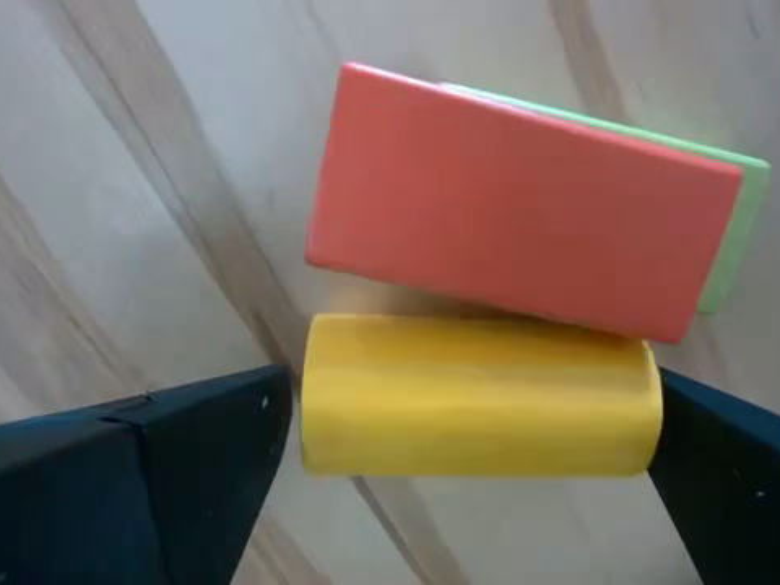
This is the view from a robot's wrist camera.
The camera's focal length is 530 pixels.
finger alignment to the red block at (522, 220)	right by 6mm / up by 39mm
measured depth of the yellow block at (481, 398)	85mm
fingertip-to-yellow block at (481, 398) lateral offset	right by 1mm
